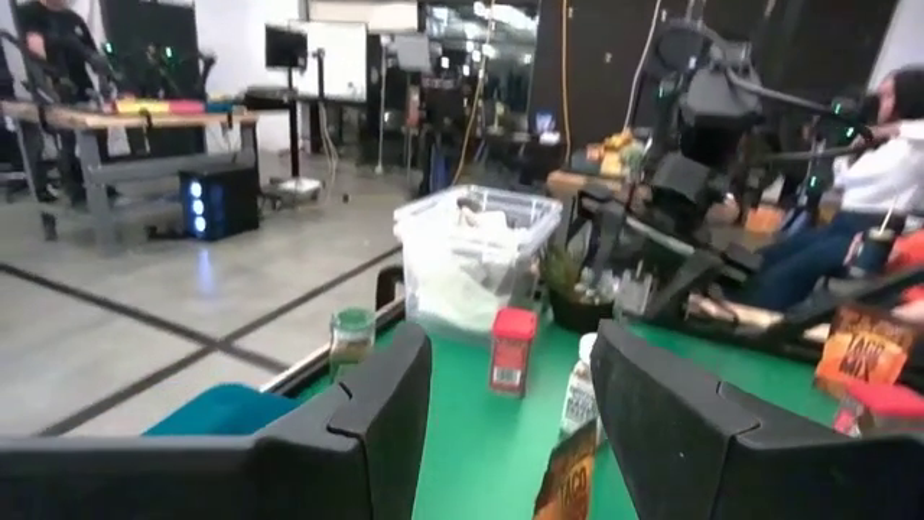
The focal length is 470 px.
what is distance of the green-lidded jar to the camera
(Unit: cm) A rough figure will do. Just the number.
47
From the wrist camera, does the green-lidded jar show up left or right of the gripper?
left
